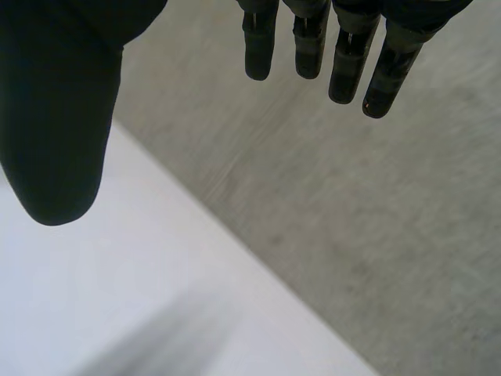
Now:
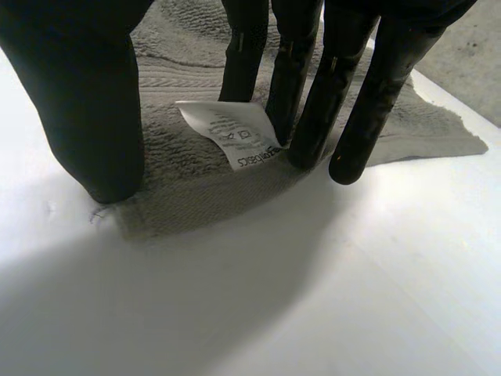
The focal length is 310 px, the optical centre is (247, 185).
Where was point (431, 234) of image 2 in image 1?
out of view
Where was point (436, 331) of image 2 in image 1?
out of view
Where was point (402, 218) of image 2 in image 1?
out of view
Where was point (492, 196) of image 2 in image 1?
out of view
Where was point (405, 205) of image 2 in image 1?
out of view
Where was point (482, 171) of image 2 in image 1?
out of view
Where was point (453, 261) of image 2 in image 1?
out of view
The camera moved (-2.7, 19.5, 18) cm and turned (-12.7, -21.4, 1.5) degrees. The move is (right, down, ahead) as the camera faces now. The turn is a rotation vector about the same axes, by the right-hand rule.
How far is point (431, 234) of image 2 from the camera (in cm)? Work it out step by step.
In image 1: out of view, so can't triangulate
Depth ≈ 16.9 cm
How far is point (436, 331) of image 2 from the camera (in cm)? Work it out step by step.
In image 1: out of view, so can't triangulate
Depth ≈ 12.4 cm
